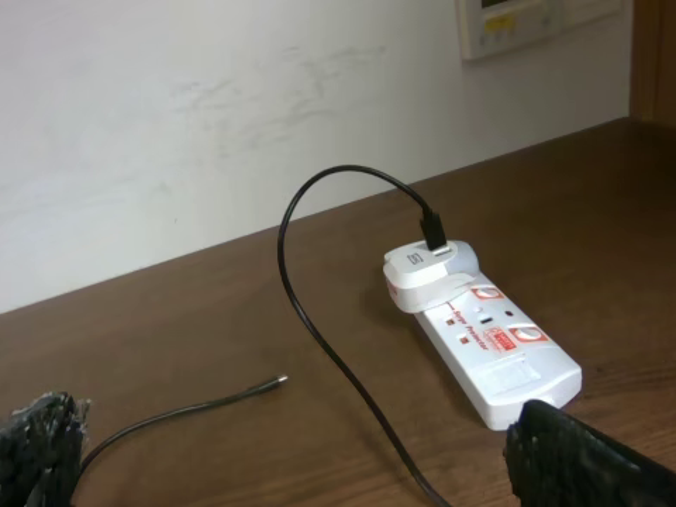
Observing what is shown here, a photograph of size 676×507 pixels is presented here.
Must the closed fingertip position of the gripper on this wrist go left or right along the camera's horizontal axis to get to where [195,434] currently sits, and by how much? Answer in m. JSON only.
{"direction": "left", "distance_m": 0.098}

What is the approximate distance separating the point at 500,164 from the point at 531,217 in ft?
0.552

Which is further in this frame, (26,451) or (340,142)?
(340,142)

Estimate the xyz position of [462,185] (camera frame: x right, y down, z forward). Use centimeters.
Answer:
(16.1, -8.9, 61.1)

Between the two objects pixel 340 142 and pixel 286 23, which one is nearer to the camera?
pixel 286 23

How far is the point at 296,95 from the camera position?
56.5 centimetres

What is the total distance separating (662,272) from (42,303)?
27.07 inches

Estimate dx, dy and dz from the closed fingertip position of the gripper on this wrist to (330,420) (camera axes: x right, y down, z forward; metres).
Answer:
(0.002, 0.082, 0.225)

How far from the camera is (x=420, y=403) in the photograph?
31.6cm

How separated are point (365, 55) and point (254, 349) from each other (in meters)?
0.383

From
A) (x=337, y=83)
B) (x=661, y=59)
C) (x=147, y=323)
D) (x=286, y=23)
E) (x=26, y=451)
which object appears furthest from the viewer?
(x=661, y=59)

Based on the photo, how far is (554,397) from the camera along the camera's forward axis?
0.919 feet

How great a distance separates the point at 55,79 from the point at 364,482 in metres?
0.522

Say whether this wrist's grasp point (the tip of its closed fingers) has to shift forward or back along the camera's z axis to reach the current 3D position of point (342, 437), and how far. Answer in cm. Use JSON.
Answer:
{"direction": "forward", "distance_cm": 21.0}

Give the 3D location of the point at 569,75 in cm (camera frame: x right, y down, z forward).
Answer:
(31.3, -24.2, 64.4)

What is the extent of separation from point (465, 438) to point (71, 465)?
0.813 feet

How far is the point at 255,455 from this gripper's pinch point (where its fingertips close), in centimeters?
23.9

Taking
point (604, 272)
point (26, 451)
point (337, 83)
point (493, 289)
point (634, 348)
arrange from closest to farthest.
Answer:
1. point (26, 451)
2. point (634, 348)
3. point (493, 289)
4. point (604, 272)
5. point (337, 83)

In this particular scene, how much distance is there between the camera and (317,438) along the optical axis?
307mm

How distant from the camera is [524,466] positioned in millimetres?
96

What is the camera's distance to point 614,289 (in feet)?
1.230

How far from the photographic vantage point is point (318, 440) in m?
0.307

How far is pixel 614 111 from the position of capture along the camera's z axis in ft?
2.249

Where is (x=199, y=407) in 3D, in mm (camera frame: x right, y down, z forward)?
(-110, 122, 352)

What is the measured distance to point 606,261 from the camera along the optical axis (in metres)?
0.408

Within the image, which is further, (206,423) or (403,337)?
(403,337)

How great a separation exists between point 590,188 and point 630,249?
0.136 metres
